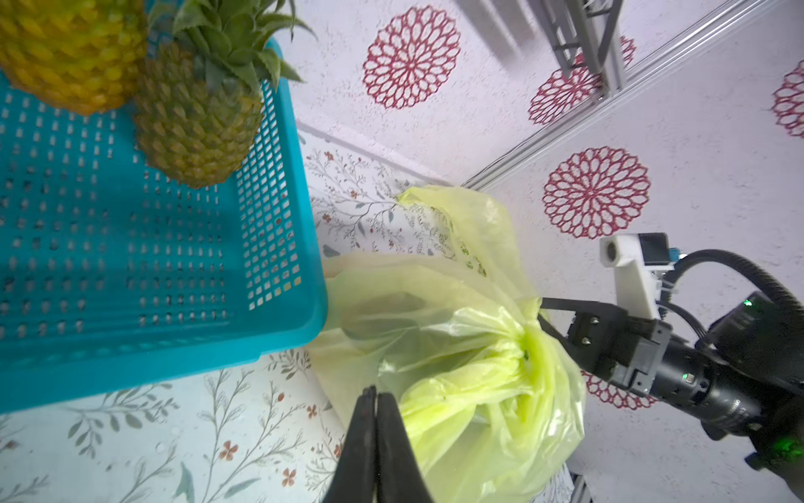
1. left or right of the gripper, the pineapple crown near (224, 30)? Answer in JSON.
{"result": "left"}
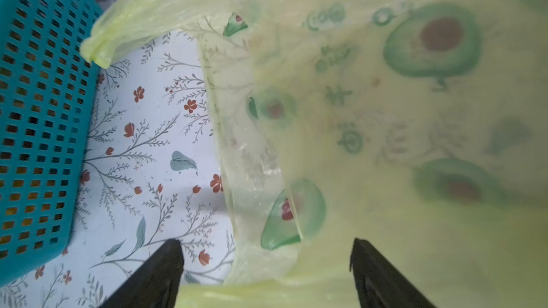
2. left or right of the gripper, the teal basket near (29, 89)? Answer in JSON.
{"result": "left"}
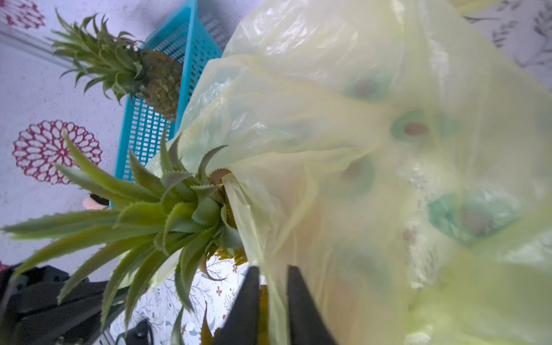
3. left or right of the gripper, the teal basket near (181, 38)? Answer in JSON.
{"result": "left"}
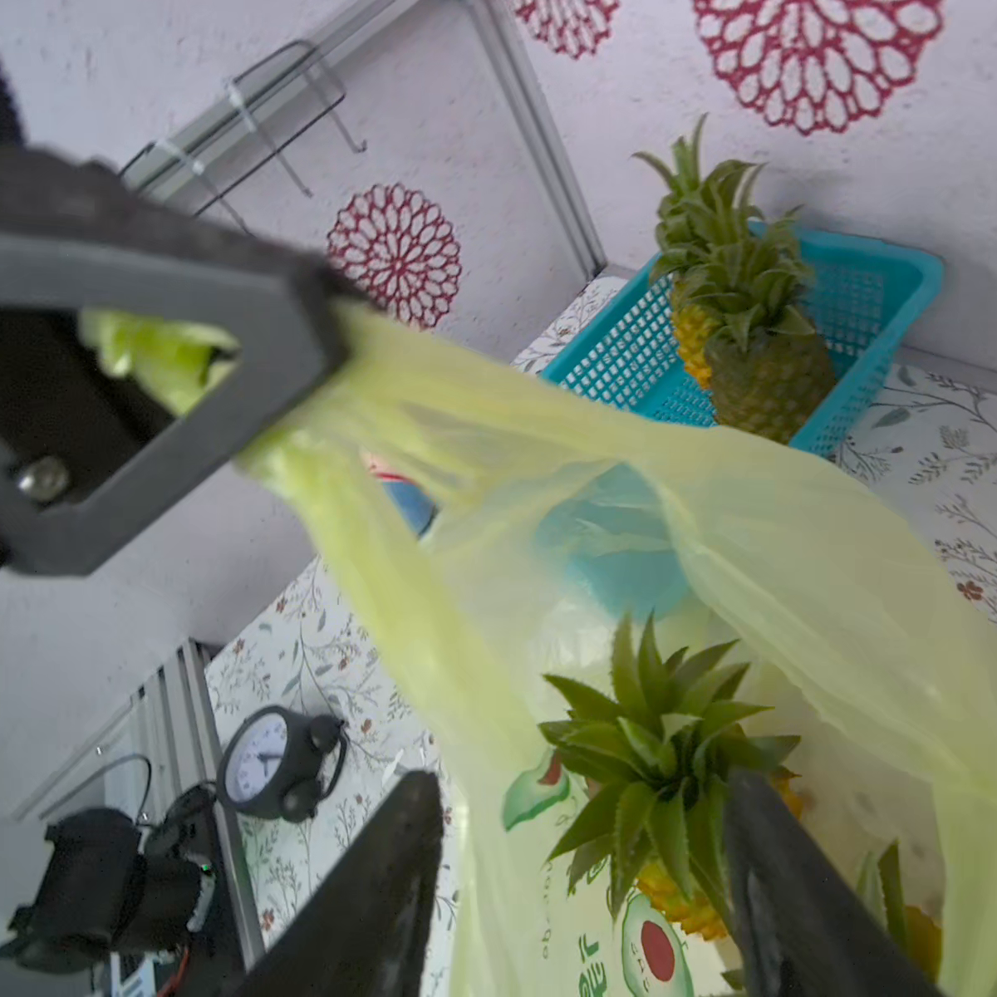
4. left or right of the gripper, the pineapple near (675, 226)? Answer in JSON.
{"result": "right"}
